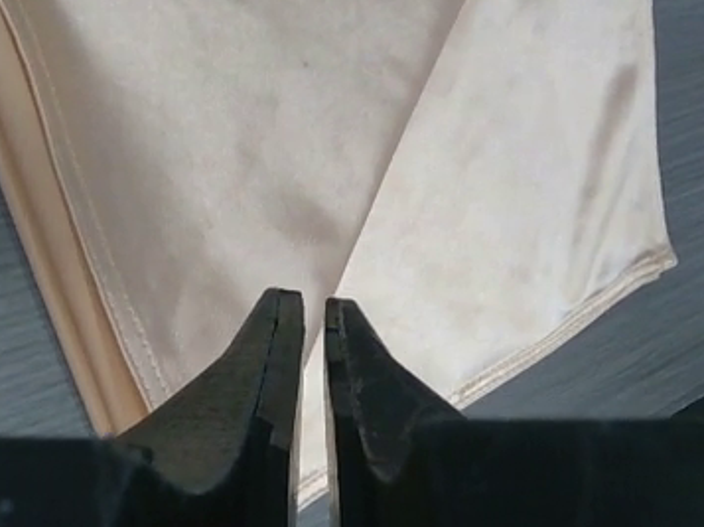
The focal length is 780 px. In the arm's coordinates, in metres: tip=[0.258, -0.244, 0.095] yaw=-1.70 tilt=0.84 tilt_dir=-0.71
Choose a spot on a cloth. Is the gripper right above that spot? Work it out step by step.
Cloth: pixel (350, 74)
Where the gripper would land: (158, 230)
Offset right in the image ≈ 0.062 m
Offset up in the image ≈ 0.043 m
Image right, in the arm's axes = (cos(yaw), sin(yaw)) = (cos(-1.70), sin(-1.70)) = (-0.129, -0.992)
Image up, in the arm's axes = (-sin(yaw), cos(yaw)) = (0.992, -0.129)
Move = offset right × image right + offset up × image up = 0.062 × (-0.129, -0.992) + 0.043 × (0.992, -0.129) = (0.035, -0.067) m
New position = tip + move = (0.258, -0.244) + (0.035, -0.067) = (0.293, -0.311) m
Distance to move = √(0.035² + (-0.067)²) = 0.076 m
Lined up (within 0.02 m)? 0.076 ≥ 0.02, so no
